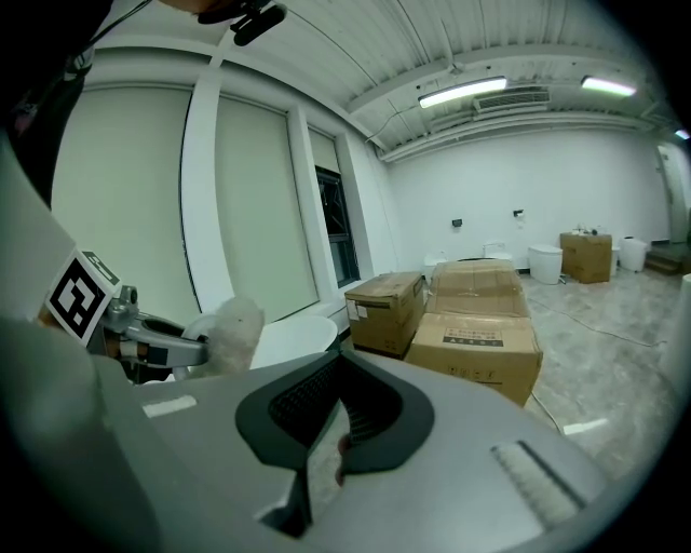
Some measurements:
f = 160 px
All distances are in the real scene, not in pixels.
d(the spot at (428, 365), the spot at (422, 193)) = 282 centimeters
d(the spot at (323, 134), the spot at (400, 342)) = 246 centimeters
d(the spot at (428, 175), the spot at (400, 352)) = 283 centimeters
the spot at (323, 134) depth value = 174 centimeters
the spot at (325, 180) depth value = 185 centimeters
